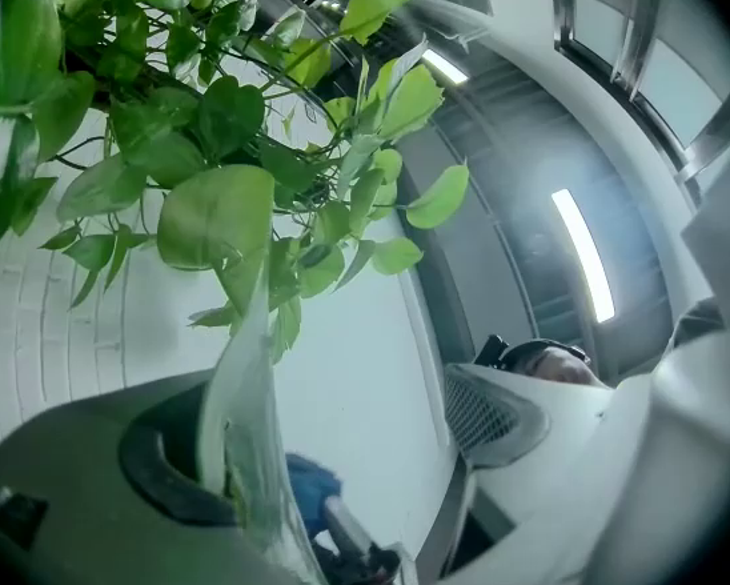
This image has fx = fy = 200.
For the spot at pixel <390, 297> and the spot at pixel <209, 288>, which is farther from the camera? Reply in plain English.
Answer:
The spot at pixel <390, 297> is deeper.
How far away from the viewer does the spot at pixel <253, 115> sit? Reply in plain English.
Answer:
Roughly 19.4 cm from the viewpoint.
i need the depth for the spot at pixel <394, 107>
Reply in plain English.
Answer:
About 18.1 cm from the camera.
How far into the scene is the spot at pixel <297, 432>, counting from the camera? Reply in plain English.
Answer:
About 55.8 cm from the camera.
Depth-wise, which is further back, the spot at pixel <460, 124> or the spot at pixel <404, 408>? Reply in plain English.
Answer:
That's the spot at pixel <460, 124>.
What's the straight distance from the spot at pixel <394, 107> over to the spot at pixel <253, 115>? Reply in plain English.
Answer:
About 19.6 cm apart.
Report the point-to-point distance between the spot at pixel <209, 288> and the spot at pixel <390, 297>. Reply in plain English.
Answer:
Roughly 118.4 cm.
